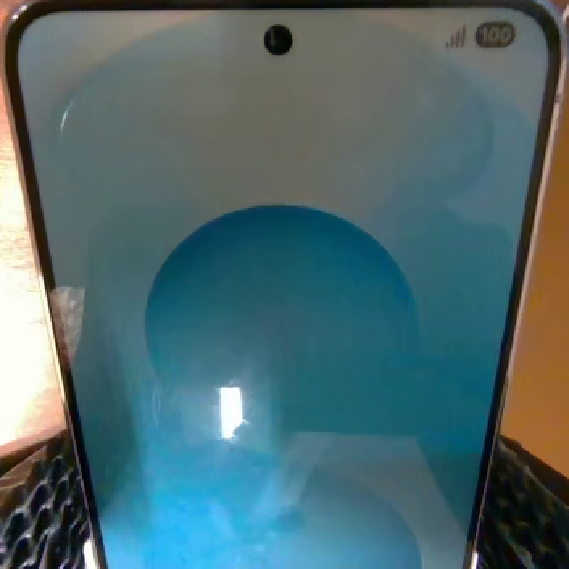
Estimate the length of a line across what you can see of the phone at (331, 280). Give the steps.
Real size: about 7.2 cm
Edge pixels: (42, 280), (524, 280)
Size in pixels = 524 - 42 = 482 px
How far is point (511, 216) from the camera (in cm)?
7.4
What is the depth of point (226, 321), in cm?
8.0
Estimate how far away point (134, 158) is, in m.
0.072
